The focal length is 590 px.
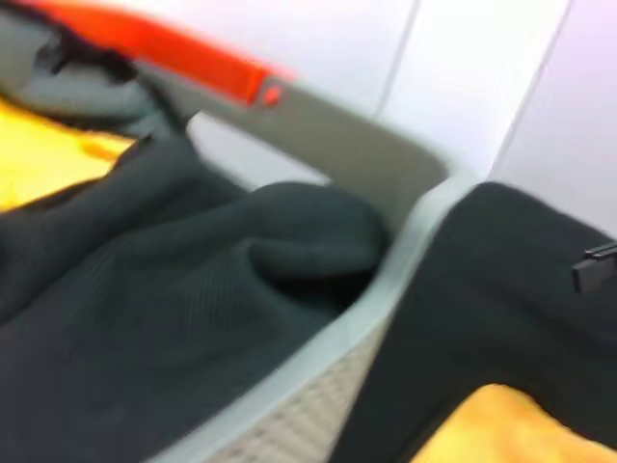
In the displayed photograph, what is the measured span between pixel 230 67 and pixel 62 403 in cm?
23.9

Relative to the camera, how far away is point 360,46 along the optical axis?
0.535 metres

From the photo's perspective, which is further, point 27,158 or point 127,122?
point 127,122

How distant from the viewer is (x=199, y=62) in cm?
33.1

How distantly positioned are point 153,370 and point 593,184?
845 millimetres

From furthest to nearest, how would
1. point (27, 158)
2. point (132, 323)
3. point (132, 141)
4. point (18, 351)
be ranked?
point (132, 141), point (27, 158), point (132, 323), point (18, 351)

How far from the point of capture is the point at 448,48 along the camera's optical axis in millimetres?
645

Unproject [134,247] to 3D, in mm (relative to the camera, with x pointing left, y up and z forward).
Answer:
(43, -3, 153)

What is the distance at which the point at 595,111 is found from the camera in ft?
2.704

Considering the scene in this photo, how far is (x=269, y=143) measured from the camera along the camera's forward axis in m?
0.316

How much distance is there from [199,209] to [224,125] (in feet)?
0.563

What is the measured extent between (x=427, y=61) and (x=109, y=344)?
1.856ft

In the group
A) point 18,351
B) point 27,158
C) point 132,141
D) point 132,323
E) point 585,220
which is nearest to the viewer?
point 18,351

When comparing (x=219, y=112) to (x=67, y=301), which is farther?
(x=219, y=112)

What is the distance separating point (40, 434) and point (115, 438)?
0.014 meters

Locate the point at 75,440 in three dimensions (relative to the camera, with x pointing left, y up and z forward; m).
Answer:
(0.044, -0.040, 0.114)

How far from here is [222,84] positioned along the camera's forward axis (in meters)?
0.327

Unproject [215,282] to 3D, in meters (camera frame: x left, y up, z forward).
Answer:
(0.022, -0.012, 0.151)

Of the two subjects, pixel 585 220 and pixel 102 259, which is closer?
pixel 102 259

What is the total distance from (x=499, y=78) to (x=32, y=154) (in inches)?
26.01

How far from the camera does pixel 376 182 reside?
279mm

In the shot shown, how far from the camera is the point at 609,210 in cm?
83.7

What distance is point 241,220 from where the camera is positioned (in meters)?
0.179
